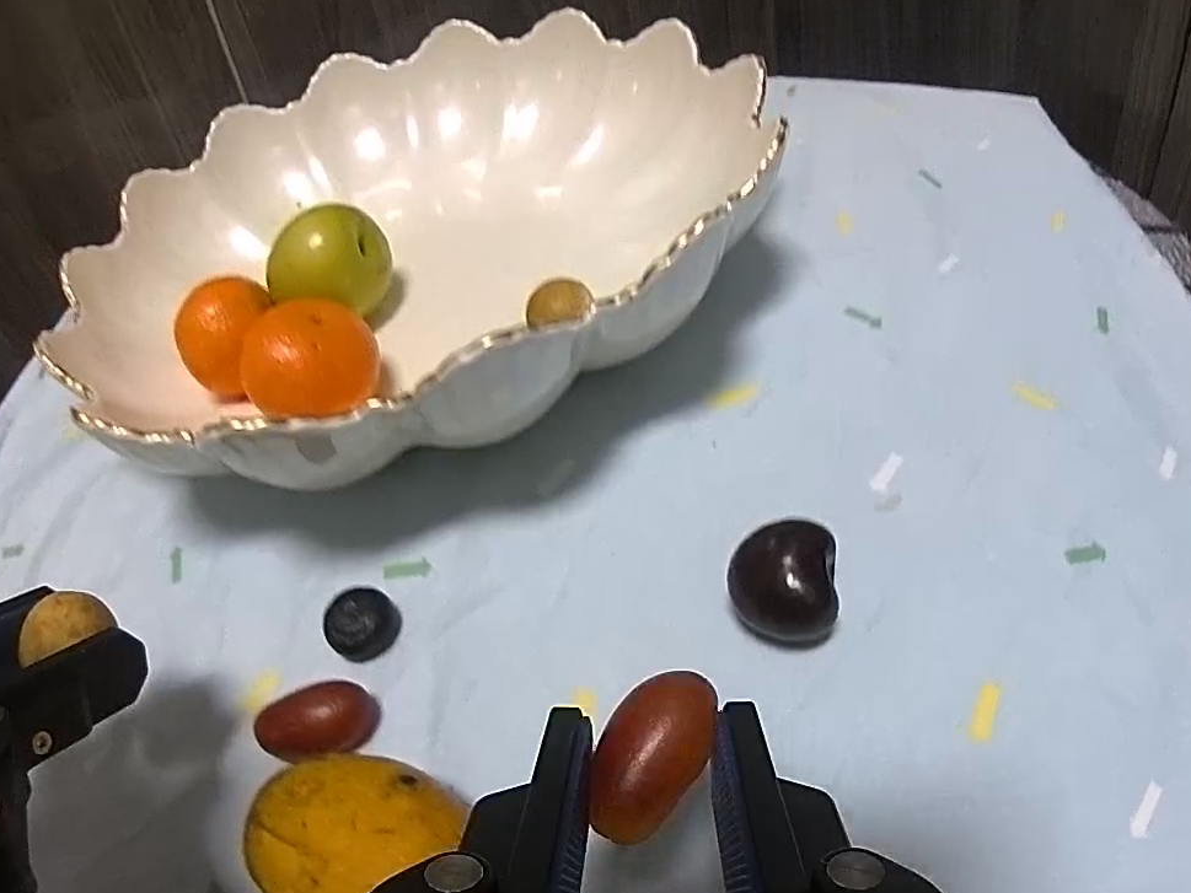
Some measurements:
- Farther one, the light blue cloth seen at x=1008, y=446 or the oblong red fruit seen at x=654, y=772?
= light blue cloth
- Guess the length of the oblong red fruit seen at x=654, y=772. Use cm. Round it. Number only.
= 3
